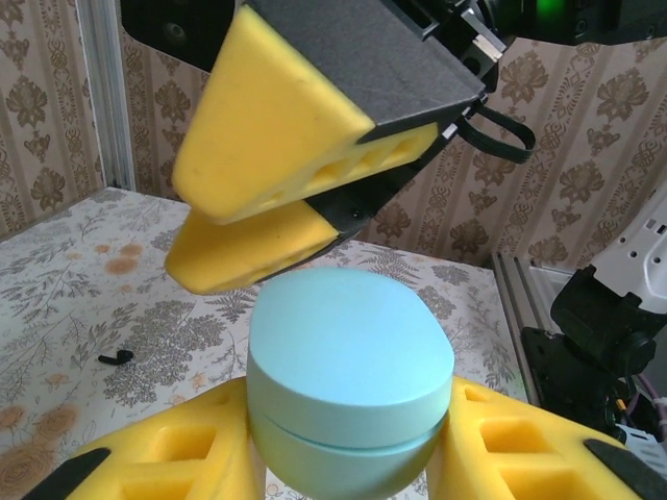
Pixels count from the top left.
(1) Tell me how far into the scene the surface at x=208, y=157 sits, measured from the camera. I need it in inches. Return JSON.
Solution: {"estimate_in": 3.1}
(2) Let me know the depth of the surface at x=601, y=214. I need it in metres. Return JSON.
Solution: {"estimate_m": 0.663}
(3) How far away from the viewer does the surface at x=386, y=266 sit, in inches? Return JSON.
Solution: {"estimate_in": 25.4}
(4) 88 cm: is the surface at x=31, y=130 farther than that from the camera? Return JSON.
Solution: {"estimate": false}
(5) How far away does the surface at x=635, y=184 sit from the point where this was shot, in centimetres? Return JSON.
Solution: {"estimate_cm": 63.3}
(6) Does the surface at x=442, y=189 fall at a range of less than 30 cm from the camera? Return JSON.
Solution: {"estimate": false}
